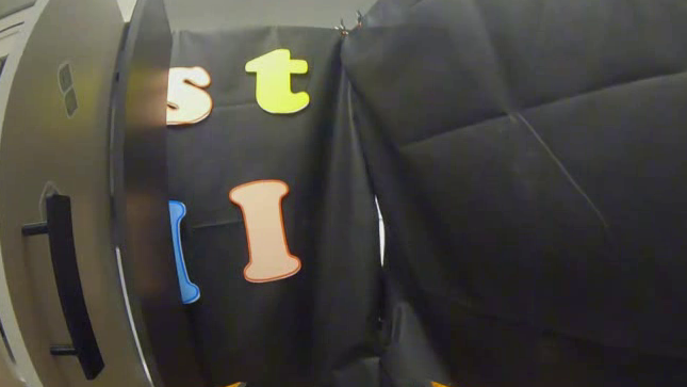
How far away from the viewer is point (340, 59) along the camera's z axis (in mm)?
1101

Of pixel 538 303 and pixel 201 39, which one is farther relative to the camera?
pixel 201 39

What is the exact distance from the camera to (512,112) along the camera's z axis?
18.32 inches

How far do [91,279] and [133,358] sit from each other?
137 millimetres

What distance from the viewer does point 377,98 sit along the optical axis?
34.27 inches

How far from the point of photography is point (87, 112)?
26.5cm

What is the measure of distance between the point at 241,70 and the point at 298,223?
56.4 cm

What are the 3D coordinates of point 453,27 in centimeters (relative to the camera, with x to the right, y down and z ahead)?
(20.8, -37.2, 56.5)

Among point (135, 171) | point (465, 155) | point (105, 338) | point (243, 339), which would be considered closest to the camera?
point (105, 338)

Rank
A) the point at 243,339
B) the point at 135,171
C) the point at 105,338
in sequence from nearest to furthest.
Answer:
the point at 105,338, the point at 135,171, the point at 243,339

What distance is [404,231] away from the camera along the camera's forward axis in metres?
0.843

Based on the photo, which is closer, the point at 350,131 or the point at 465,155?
the point at 465,155

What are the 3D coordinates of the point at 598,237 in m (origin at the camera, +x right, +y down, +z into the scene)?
(0.333, 0.048, 0.353)

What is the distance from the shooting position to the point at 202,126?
88.8cm

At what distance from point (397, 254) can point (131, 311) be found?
2.327ft

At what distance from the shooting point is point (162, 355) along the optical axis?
1.148ft

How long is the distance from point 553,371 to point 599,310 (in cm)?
16.8

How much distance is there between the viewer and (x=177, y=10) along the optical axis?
93.9 cm

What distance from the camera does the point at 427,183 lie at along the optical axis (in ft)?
2.282

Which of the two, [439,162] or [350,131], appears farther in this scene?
[350,131]

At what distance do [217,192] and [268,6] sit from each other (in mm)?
808

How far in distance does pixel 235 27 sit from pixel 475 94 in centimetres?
86.4

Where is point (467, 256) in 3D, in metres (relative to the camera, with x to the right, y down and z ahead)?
(0.239, 0.131, 0.614)
